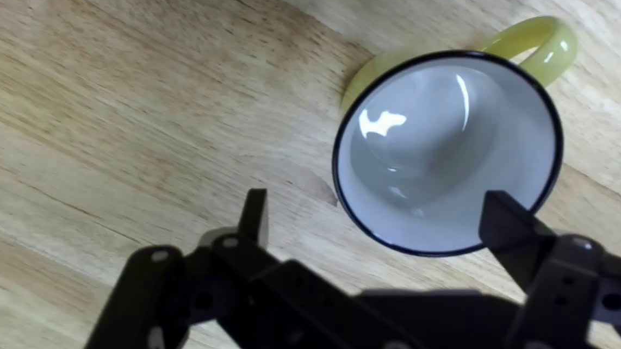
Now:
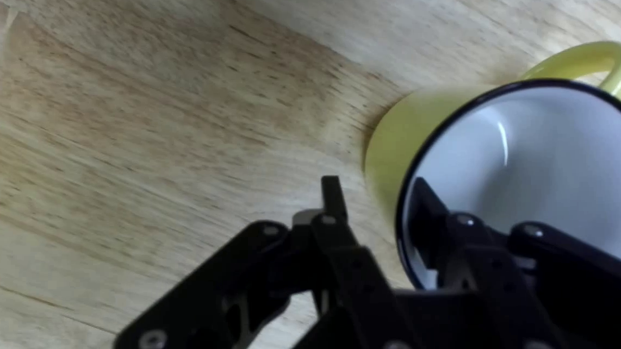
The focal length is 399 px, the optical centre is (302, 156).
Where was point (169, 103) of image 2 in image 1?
[176, 58]
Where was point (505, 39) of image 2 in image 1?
[477, 16]
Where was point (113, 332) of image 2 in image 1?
[132, 239]
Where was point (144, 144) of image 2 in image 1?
[156, 92]
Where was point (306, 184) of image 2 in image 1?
[288, 135]
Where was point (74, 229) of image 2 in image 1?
[102, 156]
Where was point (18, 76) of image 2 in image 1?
[57, 29]
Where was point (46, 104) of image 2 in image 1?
[78, 53]
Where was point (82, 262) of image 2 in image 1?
[109, 183]
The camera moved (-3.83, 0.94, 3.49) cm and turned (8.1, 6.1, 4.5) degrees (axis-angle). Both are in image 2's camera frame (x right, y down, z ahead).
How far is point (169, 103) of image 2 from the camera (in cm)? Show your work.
Same point in image 1: (176, 58)
Lens distortion: small
With the camera's turn undone = (176, 58) rotated by (-8.1, -6.1, -4.5) degrees = (126, 125)
Parallax in x = 126 - 169 = -43 px
Pixels from centre = 126 - 302 = -176 px
Depth = (focal length * move right - pixels from centre * move ahead) / parallax = (399 * (-3.83) - (-176) * 3.49) / (-43) = (-1528.17 - (-614.24)) / (-43) = -913.93 / (-43) = 21.3 cm
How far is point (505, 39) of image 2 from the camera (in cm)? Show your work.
Same point in image 1: (477, 16)
Lens distortion: small
With the camera's turn undone = (477, 16) rotated by (-8.1, -6.1, -4.5) degrees = (414, 70)
Parallax in x = 414 - 505 = -91 px
Pixels from centre = 414 - 302 = 112 px
Depth = (focal length * move right - pixels from centre * move ahead) / parallax = (399 * (-3.83) - 112 * 3.49) / (-91) = (-1528.17 - 390.88) / (-91) = -1919.05 / (-91) = 21.1 cm
